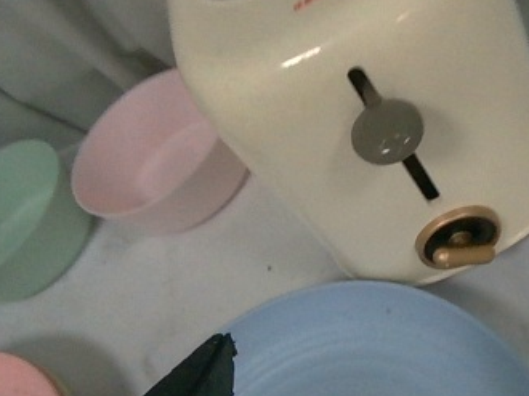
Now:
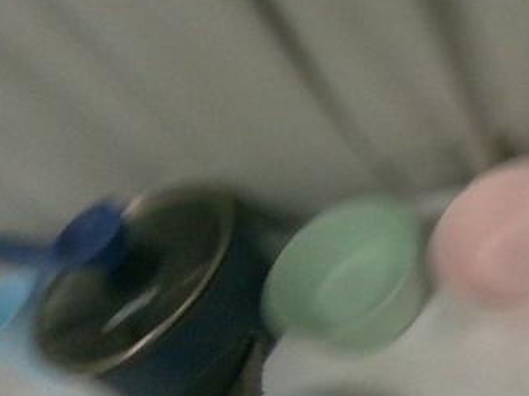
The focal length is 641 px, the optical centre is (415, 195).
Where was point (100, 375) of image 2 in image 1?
out of view
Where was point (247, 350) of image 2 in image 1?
on the gripper
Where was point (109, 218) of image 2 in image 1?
out of view
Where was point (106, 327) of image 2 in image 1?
out of view
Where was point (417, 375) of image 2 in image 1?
[83, 300]
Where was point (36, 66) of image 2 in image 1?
out of view
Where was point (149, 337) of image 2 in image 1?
out of view
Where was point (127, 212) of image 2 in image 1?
out of view
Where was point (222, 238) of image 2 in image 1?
out of view
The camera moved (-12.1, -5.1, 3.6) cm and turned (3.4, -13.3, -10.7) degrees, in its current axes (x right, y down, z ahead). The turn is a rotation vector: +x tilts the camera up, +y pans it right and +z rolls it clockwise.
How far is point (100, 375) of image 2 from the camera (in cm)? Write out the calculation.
Same point in image 1: out of view, so can't triangulate
Estimated depth ≈ 39.0 cm
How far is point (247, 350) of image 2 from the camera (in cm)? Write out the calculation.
Same point in image 1: it moves with the camera, so can't triangulate
Estimated depth ≈ 9.4 cm
